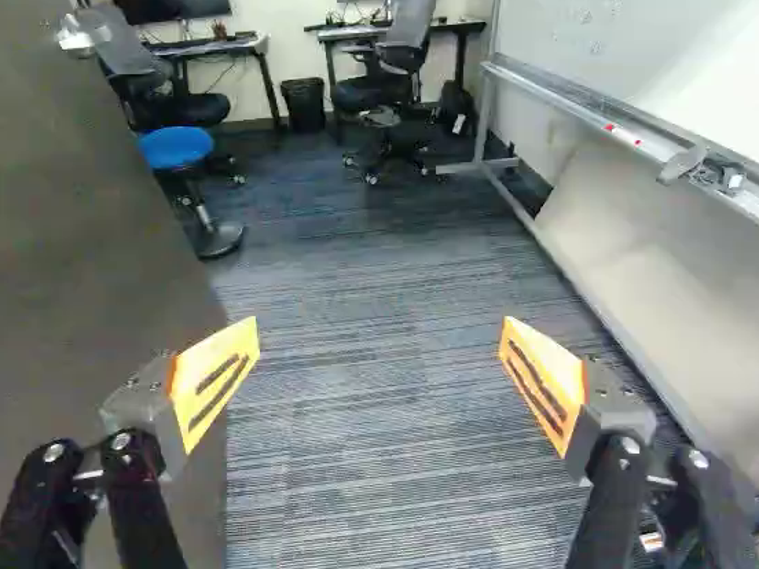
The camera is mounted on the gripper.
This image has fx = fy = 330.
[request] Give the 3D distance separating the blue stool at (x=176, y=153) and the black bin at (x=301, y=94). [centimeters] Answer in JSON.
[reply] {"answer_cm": 175.2}
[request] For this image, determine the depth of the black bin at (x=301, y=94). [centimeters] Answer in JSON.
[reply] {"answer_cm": 276.7}
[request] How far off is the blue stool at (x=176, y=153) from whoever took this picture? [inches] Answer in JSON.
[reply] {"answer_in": 51.6}
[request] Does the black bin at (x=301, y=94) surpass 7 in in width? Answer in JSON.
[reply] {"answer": true}
